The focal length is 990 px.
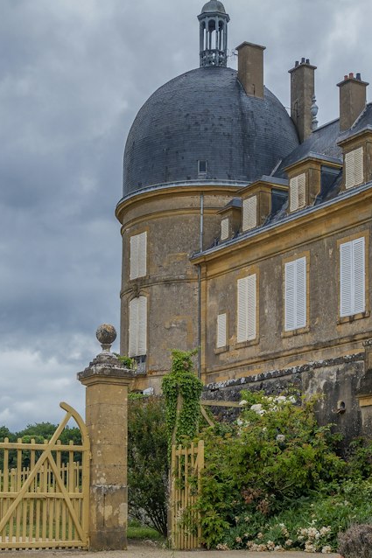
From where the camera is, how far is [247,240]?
2961 cm

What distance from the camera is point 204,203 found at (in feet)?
108

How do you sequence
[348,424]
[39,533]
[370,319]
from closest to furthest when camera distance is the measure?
[39,533]
[348,424]
[370,319]

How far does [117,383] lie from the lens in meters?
13.9

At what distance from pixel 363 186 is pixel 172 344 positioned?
9.37 metres

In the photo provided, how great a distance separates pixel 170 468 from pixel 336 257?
451 inches

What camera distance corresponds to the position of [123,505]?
13675 mm

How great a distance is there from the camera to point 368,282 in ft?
82.1

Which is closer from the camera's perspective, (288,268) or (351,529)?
(351,529)

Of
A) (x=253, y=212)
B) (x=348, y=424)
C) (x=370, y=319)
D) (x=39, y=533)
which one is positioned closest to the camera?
(x=39, y=533)

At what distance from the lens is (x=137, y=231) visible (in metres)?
34.2

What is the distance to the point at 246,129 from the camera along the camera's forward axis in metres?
34.1

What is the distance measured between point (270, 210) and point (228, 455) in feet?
51.1

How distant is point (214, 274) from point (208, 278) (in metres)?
0.34

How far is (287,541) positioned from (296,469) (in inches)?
61.2

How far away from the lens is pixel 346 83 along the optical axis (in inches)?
1208

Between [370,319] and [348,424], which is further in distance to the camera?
[370,319]

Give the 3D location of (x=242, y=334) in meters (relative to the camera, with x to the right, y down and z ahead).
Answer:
(1.69, 1.67, 29.76)

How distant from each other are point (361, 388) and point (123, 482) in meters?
4.61

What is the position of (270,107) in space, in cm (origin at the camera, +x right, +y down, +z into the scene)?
(295, -588, 3529)

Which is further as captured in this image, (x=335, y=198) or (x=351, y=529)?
(x=335, y=198)

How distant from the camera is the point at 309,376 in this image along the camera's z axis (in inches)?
719

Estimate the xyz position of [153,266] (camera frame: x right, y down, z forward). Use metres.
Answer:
(-1.06, -0.39, 33.03)
